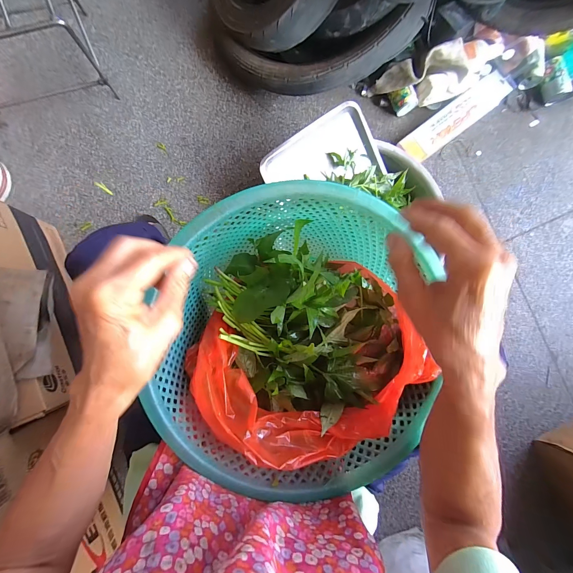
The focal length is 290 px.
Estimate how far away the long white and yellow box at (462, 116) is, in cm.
81.6
